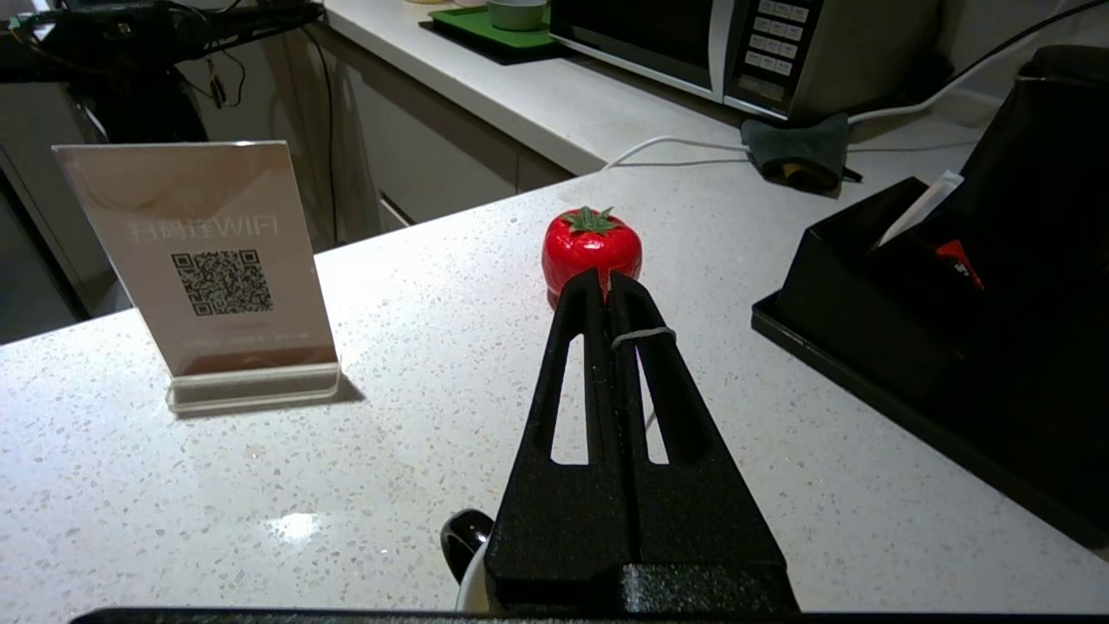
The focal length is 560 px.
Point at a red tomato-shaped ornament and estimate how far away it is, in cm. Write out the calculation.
Position in the image: (592, 252)
Edges: (540, 264), (640, 241)
Size in the image = √((640 - 540)² + (264 - 241)²) = 103 px
Physical size ≈ 7.5 cm
Distance from the camera = focal length · physical size / size in the image = 560 · 7.5 / 103 = 40.8 cm
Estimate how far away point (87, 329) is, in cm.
38.8
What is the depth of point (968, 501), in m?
0.332
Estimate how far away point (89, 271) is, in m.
1.394
